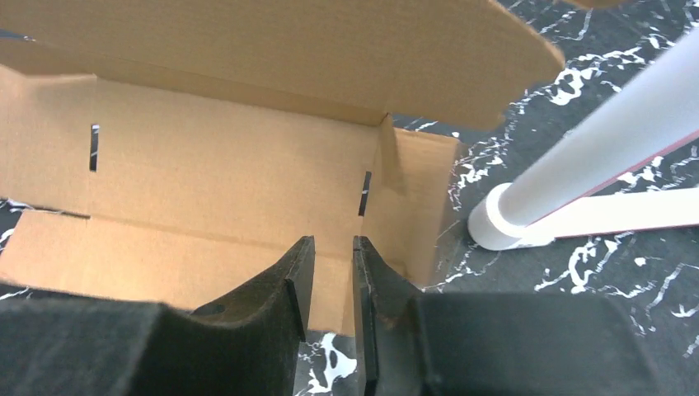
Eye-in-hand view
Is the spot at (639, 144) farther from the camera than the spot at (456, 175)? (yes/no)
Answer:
No
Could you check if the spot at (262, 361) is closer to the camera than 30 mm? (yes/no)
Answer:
No
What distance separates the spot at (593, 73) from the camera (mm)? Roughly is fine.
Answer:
304
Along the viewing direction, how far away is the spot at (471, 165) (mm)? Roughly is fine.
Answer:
269
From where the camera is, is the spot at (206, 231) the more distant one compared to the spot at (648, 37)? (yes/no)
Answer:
No
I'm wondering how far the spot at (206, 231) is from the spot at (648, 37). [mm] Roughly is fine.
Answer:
408
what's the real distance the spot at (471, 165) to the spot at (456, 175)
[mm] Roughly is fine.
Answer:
15
